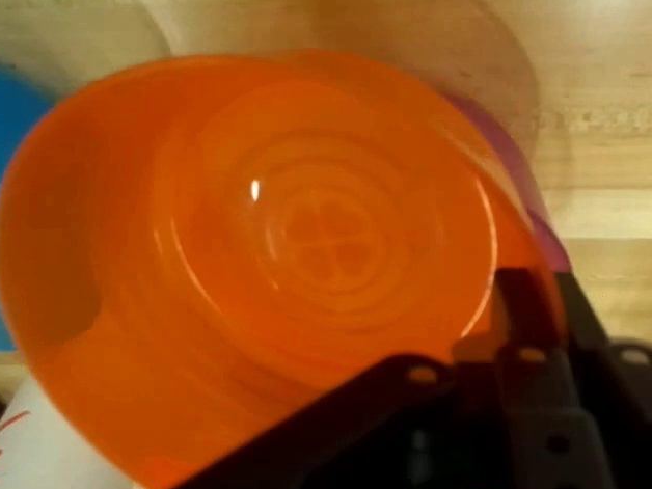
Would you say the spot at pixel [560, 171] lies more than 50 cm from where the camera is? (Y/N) N.
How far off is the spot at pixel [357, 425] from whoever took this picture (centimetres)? About 10.5 cm.
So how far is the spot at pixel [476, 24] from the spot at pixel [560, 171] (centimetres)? About 6.4 cm.
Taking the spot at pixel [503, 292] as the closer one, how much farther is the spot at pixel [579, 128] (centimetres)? About 7.6 cm.
